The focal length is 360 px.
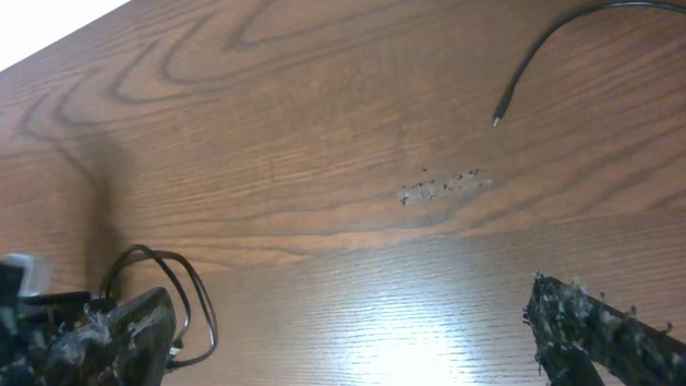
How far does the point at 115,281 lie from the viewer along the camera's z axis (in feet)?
1.535

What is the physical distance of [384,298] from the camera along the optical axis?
0.336 meters

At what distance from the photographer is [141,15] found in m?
0.435

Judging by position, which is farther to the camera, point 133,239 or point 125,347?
point 133,239

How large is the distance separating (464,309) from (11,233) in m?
0.669

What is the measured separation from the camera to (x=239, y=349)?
1.308 ft

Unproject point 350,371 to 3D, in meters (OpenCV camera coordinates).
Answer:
(0.008, 0.178, 0.351)

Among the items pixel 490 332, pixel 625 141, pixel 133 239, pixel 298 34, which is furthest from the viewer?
pixel 133 239

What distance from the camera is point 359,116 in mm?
339

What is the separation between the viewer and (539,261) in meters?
0.288

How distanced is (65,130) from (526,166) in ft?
1.909

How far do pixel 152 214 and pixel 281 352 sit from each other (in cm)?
23.4

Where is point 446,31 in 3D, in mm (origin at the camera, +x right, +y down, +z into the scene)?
(91, -141, 308)

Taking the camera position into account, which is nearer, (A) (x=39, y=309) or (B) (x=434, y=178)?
(B) (x=434, y=178)

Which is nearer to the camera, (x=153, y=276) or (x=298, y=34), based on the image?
(x=298, y=34)

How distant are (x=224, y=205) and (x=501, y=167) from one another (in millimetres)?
288

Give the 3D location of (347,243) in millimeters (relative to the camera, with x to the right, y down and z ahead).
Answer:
(4, 50, 348)

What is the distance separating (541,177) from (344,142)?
174 mm

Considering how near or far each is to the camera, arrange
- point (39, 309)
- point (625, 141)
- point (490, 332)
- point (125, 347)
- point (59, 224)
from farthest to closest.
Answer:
point (59, 224), point (39, 309), point (490, 332), point (625, 141), point (125, 347)

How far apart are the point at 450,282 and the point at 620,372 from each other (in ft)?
0.854

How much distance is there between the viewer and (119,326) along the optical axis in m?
0.071

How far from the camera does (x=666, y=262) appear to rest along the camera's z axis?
0.258m

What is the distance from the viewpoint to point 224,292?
403 mm
